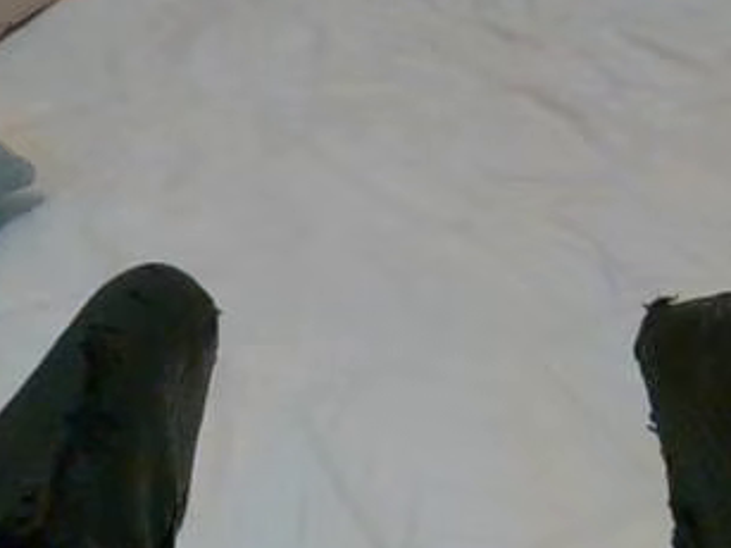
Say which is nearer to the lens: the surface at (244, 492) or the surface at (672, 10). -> The surface at (244, 492).
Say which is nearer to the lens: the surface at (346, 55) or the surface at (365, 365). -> The surface at (365, 365).
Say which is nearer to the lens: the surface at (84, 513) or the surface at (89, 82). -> The surface at (84, 513).
